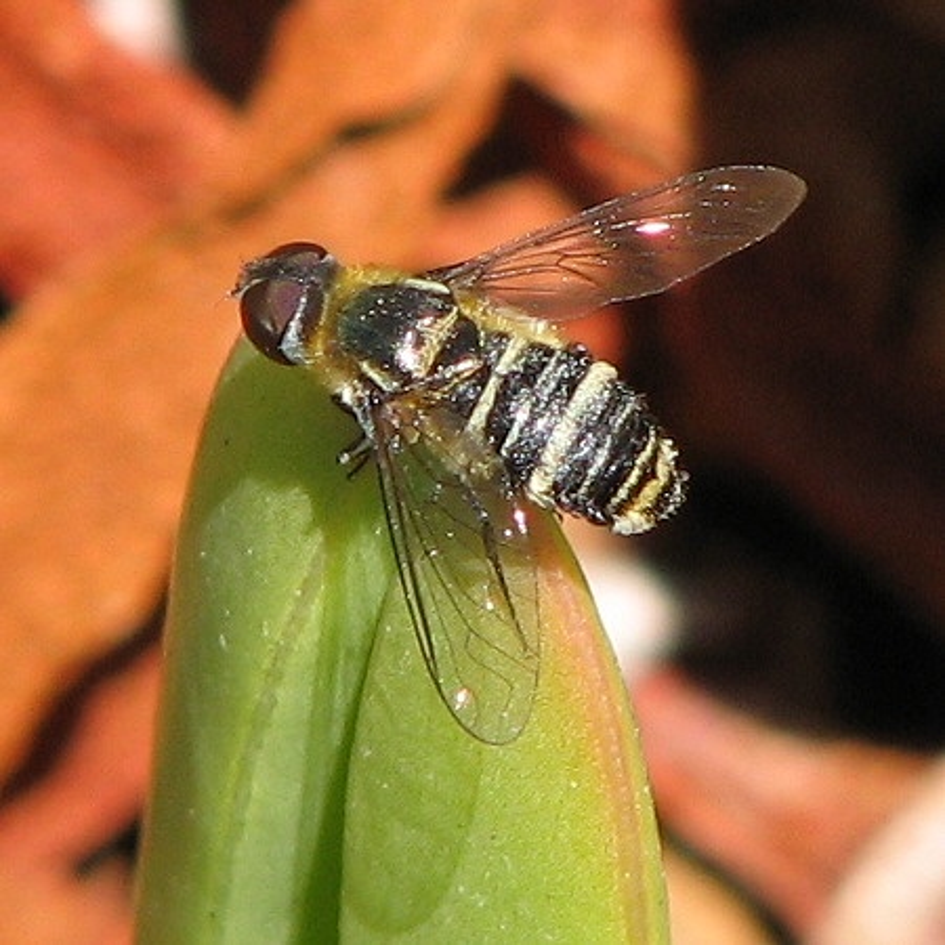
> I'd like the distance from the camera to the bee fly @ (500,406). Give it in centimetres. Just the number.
7.3
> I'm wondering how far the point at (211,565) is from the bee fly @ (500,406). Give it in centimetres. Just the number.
1.2
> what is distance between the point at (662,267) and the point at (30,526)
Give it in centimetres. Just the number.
2.2
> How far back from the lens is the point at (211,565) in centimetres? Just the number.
6.2
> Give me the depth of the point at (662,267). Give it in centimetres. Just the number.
7.9
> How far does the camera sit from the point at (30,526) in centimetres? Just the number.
9.0
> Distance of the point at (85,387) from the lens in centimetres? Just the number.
9.0
